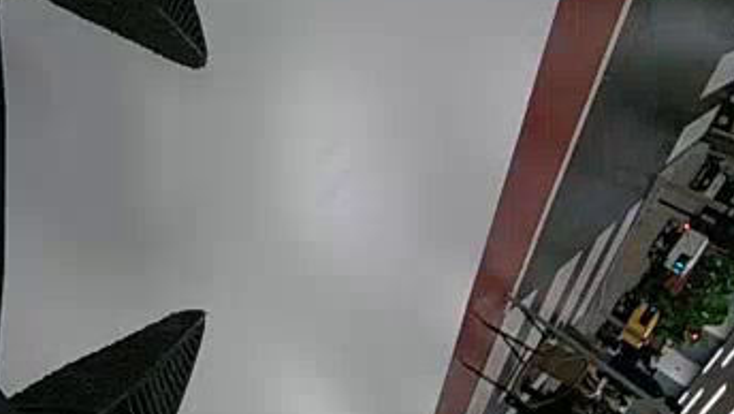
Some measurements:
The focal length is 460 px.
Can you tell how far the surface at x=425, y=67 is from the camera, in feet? 1.1 feet
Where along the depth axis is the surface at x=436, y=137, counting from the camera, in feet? 1.3 feet
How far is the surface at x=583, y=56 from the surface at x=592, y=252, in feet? 10.8 feet
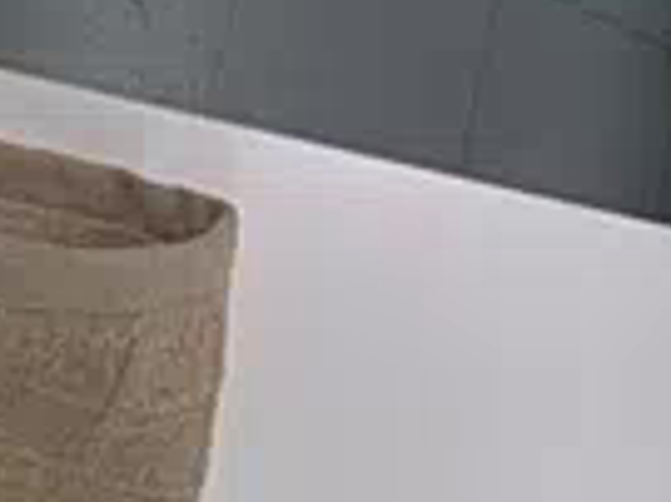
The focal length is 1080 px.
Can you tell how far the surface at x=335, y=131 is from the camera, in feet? 4.4 feet
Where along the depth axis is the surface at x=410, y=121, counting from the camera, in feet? 4.6 feet
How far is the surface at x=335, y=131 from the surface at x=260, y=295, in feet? 3.4 feet
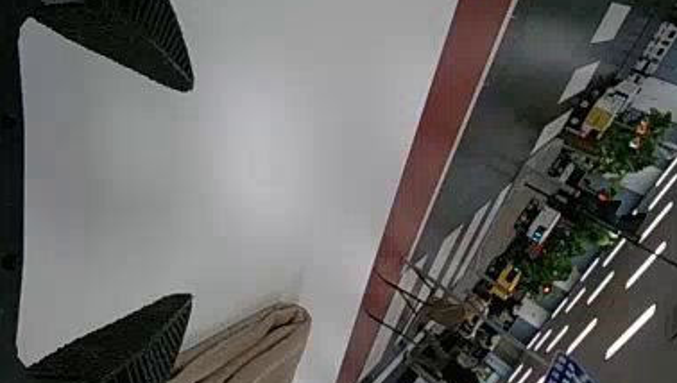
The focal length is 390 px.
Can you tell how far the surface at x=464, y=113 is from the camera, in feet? 10.2 feet
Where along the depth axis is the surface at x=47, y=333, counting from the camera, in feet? 0.9 feet
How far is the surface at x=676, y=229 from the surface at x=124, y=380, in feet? 29.9 feet
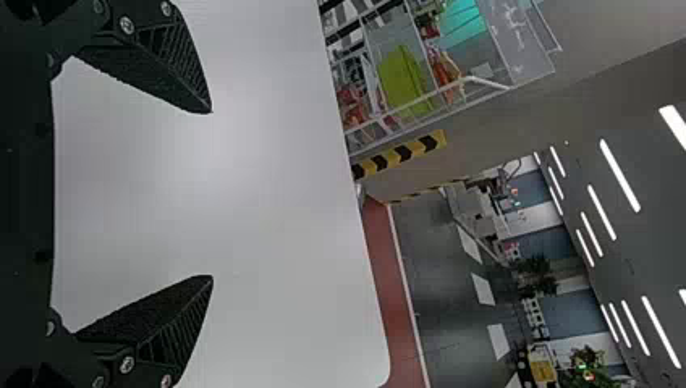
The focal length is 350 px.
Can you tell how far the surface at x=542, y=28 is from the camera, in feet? 6.9 feet
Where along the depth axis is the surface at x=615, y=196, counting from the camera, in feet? 19.8 feet
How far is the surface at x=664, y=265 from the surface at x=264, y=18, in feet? 22.6 feet
